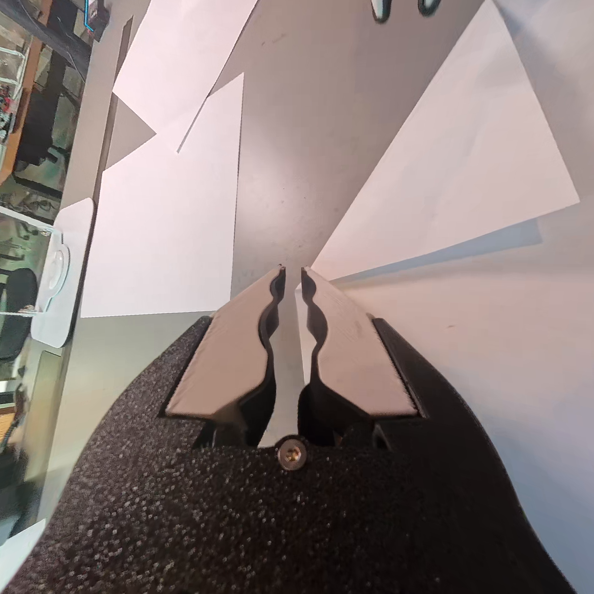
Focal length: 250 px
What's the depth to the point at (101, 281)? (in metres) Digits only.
0.321

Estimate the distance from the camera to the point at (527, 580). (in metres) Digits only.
0.038

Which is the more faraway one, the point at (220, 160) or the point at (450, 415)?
point at (220, 160)

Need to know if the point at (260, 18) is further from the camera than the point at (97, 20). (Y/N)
N.

